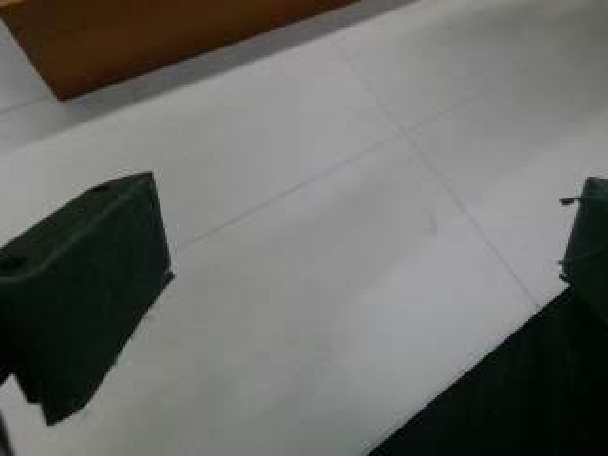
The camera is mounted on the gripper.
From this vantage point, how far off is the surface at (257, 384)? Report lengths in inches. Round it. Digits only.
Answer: 6
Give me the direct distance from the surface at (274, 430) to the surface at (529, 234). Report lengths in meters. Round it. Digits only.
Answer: 0.15
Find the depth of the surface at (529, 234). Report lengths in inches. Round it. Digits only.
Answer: 8
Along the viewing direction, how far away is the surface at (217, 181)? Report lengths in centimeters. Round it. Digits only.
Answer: 19
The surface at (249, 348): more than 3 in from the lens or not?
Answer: yes
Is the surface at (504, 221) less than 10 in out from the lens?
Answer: yes
